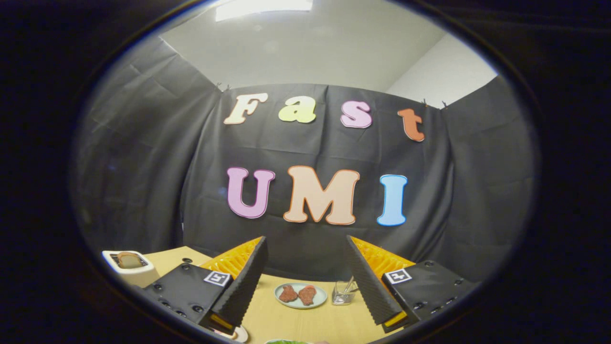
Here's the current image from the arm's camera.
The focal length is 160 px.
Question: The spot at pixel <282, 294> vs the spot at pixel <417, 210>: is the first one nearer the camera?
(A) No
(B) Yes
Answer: B

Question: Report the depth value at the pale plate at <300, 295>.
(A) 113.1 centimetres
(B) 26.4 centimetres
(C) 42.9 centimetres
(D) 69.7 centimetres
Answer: C

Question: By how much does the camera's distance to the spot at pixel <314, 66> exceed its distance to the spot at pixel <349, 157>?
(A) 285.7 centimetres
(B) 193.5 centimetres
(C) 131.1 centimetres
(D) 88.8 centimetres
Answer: D

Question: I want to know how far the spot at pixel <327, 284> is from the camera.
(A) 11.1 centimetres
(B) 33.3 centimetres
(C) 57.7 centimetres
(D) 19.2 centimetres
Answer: C

